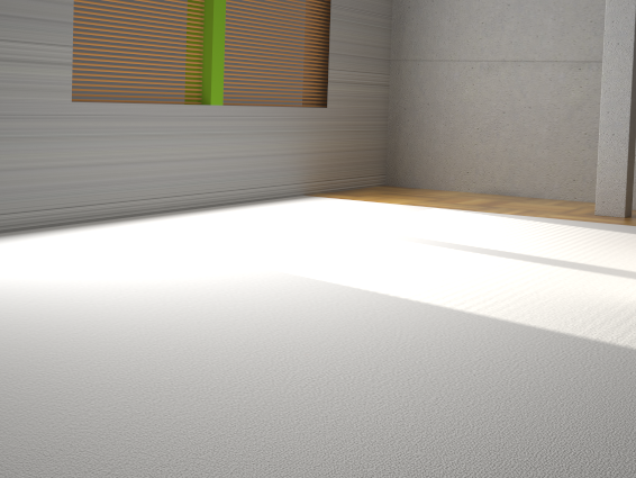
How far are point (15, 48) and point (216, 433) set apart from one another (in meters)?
3.31

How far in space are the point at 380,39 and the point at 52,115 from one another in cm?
387

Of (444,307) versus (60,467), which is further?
(444,307)

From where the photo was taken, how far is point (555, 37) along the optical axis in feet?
25.6

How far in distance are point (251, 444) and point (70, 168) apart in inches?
139

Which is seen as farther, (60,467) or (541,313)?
(541,313)

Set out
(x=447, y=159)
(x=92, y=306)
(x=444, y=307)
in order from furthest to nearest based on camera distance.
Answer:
(x=447, y=159)
(x=444, y=307)
(x=92, y=306)

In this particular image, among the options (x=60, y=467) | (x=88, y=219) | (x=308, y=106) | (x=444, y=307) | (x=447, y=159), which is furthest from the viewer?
(x=447, y=159)

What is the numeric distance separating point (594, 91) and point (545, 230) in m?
2.22

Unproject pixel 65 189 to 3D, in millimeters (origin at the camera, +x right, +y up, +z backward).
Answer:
(-1359, 266, -5299)

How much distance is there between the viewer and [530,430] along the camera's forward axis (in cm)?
227

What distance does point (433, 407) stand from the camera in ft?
7.87

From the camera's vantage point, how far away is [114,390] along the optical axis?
2.41m

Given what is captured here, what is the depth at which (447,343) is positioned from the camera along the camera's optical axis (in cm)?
304

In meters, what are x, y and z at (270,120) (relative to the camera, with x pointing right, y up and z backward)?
(-0.34, 0.84, -6.98)

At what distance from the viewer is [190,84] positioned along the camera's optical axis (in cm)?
626

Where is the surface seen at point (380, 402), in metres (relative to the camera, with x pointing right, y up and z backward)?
(0.15, -0.39, -2.42)

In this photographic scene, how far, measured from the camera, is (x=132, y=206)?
19.0ft

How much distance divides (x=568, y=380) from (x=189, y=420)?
3.44ft

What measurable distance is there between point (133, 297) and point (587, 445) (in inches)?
71.9

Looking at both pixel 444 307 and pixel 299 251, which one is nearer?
pixel 444 307

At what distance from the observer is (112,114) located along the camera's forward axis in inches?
219

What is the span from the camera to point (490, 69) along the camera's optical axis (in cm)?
811
